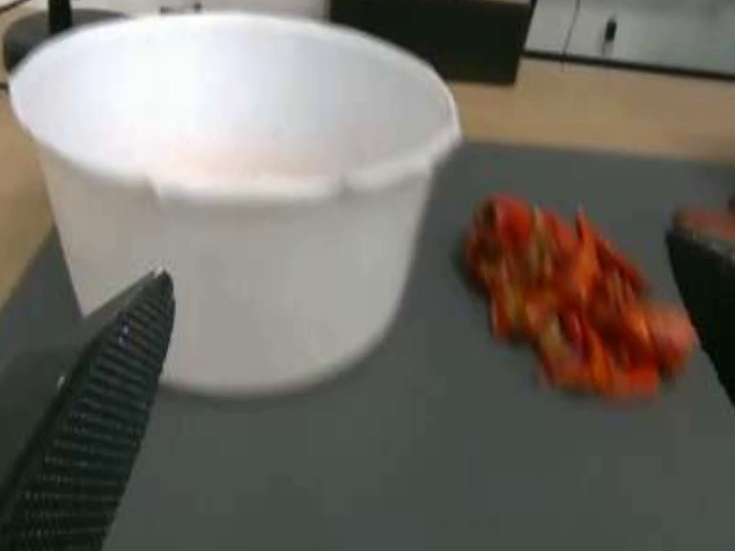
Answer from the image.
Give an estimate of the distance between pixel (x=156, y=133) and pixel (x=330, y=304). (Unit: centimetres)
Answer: 19.9 centimetres
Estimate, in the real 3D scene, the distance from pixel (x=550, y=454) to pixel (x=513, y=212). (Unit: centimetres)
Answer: 14.7 centimetres
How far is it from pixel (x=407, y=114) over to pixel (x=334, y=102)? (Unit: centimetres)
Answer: 7.3 centimetres
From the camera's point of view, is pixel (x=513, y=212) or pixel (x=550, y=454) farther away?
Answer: pixel (x=513, y=212)
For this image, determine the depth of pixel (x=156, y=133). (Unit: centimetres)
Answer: 41.4 centimetres
